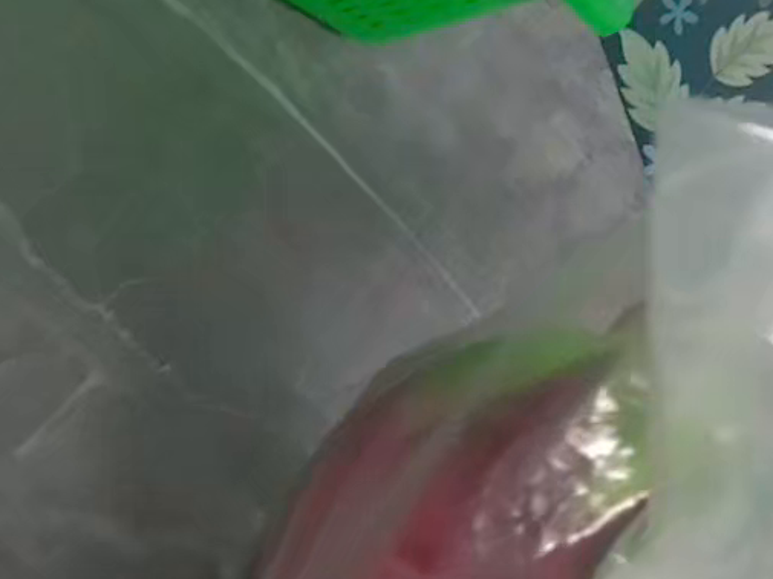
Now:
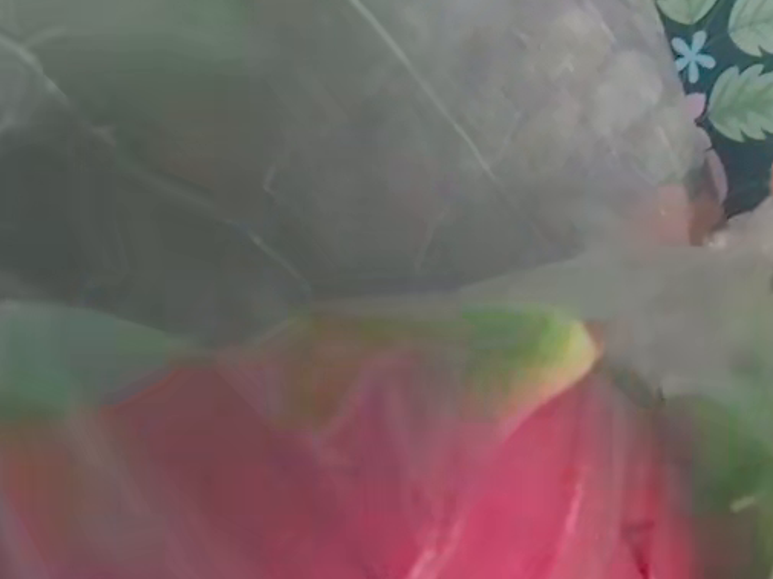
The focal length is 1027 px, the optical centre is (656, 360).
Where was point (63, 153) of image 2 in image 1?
[136, 396]
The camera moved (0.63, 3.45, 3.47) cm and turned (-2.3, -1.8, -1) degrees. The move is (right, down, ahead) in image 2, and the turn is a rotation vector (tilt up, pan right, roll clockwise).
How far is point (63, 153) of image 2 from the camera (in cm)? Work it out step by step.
Match in image 1: (136, 396)
Lens distortion: small, but non-square pixels can throw off triangulation
Depth by eye ≈ 20.2 cm
